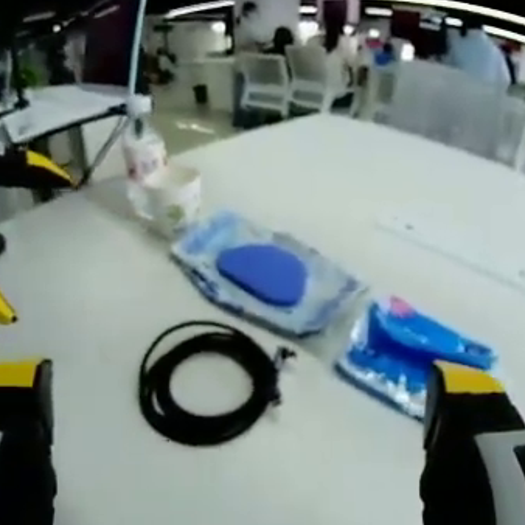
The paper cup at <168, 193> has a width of 0.069 m.
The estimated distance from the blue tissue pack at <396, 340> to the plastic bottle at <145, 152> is 0.372 m.
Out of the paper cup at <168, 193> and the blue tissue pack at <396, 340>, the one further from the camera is the paper cup.
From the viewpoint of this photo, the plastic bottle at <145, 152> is 0.428 m away.
